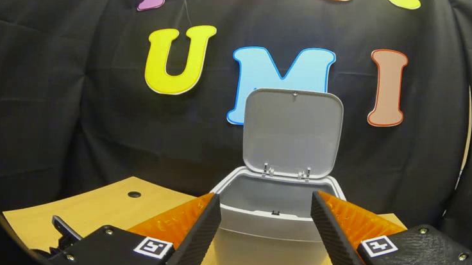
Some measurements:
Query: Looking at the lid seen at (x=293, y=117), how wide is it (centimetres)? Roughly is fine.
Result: 19
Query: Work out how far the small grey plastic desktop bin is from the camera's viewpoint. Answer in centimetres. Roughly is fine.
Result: 40
